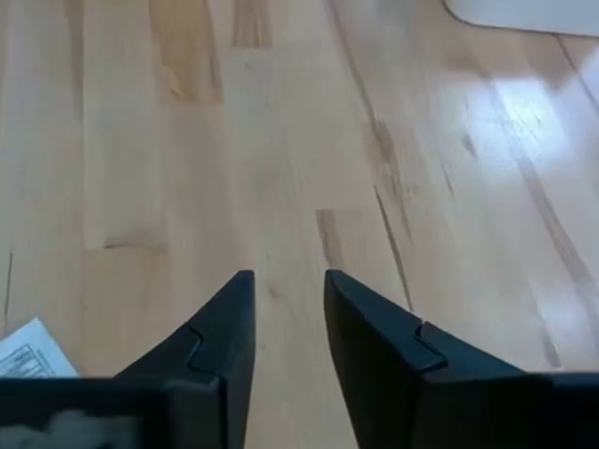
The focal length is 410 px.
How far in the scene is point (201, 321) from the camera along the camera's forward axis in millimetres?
75

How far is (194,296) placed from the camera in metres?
0.21

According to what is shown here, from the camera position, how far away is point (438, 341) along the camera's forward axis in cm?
7.2

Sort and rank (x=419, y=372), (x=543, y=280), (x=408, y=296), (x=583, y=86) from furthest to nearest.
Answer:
(x=583, y=86) > (x=543, y=280) > (x=408, y=296) > (x=419, y=372)

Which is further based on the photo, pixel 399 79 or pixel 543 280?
pixel 399 79

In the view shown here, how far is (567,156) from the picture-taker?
332 millimetres

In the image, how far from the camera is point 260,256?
231 millimetres

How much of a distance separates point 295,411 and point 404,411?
0.15 m

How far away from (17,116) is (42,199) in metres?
0.06

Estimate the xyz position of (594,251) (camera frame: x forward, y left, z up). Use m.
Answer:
(0.300, -0.199, -0.018)

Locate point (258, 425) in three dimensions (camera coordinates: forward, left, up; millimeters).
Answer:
(197, 20, -96)

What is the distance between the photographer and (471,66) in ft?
1.13

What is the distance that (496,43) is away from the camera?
366 mm

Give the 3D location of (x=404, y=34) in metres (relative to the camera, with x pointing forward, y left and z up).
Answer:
(0.339, -0.083, 0.152)

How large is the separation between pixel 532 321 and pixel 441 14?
0.26 meters

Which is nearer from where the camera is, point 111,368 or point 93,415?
point 93,415

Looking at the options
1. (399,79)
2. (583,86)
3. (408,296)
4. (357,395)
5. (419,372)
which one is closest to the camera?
(419,372)

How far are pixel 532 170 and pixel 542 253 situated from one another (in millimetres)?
65

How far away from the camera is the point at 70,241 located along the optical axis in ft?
0.67

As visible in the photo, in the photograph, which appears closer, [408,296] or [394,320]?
[394,320]

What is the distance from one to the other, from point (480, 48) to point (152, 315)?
1.090 ft

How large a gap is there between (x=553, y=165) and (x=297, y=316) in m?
0.23

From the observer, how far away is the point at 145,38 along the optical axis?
26.8 centimetres
